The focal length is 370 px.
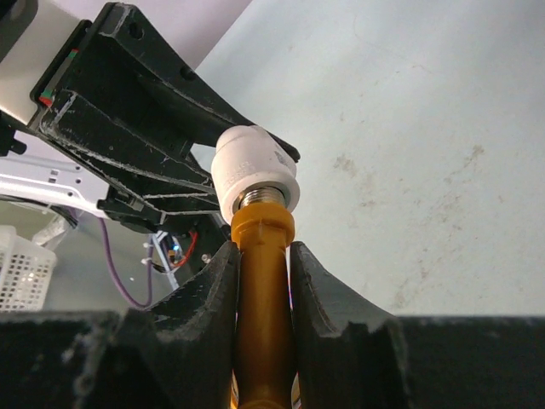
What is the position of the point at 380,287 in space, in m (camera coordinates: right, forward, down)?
(0.114, 0.391, 0.088)

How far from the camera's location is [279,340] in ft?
0.353

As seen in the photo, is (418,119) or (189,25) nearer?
(418,119)

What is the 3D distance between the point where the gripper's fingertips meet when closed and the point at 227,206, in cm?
2.9

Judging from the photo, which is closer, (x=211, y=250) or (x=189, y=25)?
(x=211, y=250)

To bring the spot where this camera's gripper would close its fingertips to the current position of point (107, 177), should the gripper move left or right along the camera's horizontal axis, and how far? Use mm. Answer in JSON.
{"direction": "left", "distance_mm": 87}

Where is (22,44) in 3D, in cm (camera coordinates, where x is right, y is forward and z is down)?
(-10.8, 15.4, -6.9)

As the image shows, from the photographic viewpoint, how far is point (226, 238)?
52.3 centimetres

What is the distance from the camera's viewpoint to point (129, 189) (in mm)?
210

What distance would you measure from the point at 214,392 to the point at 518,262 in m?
0.340

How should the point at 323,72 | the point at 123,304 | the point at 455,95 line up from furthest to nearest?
the point at 123,304
the point at 323,72
the point at 455,95

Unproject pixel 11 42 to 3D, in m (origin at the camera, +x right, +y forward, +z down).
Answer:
(-0.108, 0.149, -0.067)

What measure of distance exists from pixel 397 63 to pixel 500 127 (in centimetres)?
15.1

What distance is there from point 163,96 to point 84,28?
0.048 meters

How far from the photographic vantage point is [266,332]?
4.24 inches

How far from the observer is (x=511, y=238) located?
1.108ft

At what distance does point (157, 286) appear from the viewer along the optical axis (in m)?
0.575

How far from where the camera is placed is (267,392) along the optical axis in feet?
0.317

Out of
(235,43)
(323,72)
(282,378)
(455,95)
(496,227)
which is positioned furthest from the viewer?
(235,43)

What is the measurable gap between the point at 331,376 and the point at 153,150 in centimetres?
15.8

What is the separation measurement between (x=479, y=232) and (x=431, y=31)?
0.837ft

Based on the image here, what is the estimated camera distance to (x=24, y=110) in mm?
163

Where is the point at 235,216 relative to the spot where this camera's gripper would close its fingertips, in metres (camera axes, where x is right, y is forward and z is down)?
(-0.012, 0.005, -0.013)

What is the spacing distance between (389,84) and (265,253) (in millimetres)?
389

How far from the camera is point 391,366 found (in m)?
0.036

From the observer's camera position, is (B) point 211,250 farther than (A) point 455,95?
Yes

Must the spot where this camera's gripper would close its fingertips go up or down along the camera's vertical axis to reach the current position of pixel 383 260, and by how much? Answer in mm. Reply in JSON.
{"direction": "down", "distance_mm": 42}
